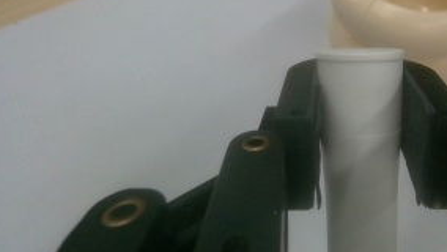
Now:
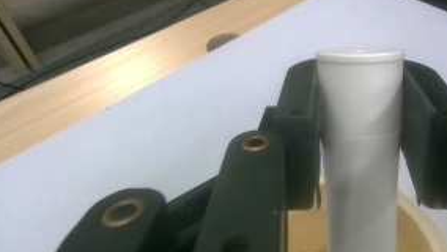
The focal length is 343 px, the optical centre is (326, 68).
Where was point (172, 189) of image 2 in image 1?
out of view
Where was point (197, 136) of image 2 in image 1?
out of view
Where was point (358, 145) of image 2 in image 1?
moved
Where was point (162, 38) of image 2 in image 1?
out of view
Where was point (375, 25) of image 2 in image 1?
out of view
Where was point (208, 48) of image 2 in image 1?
out of view
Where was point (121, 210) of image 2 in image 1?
on the gripper
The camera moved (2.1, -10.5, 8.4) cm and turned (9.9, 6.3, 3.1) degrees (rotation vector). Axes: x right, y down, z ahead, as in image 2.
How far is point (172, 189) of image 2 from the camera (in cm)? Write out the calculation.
Match in image 1: out of view, so can't triangulate
Estimated depth: about 25.6 cm
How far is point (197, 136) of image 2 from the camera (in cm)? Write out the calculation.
Match in image 1: out of view, so can't triangulate
Estimated depth: about 29.4 cm
